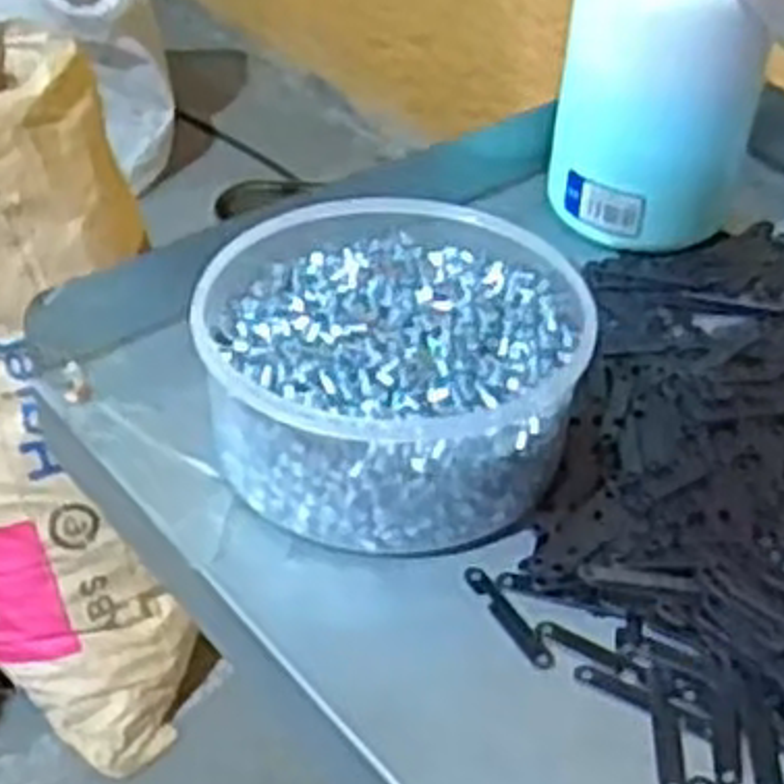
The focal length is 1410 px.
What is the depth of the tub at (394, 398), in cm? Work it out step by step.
Edges: (189, 334), (597, 334)
Real size: about 16.2 cm
Size in the image = 597 - 189 = 408 px
Distance from the camera = focal length * real size / size in the image = 1410 * 16.2 / 408 = 56.0 cm
